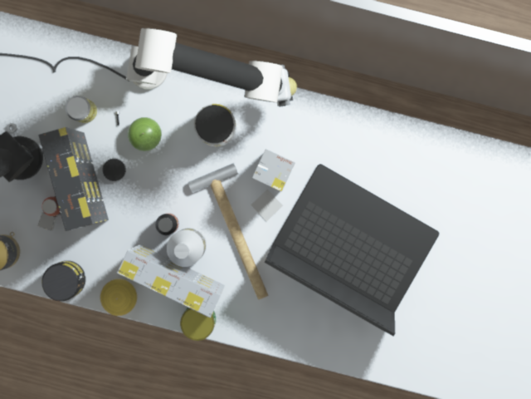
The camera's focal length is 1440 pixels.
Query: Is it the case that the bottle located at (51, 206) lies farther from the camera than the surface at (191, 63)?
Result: yes
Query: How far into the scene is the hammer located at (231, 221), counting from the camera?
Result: 3.17 metres
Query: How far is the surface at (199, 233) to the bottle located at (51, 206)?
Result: 0.32 metres
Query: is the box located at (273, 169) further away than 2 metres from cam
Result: yes
